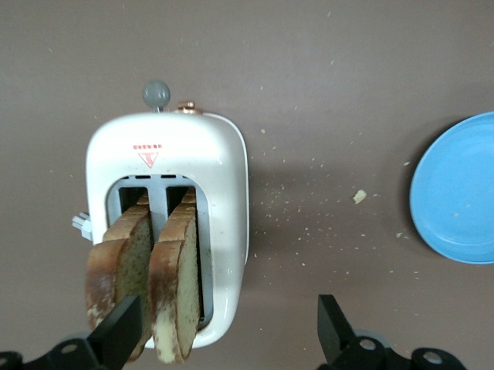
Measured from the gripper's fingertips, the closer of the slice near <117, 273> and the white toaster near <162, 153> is the slice.
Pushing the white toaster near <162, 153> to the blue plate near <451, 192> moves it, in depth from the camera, farther
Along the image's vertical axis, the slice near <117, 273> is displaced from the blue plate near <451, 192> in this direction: down.
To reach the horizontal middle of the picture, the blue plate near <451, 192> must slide left.
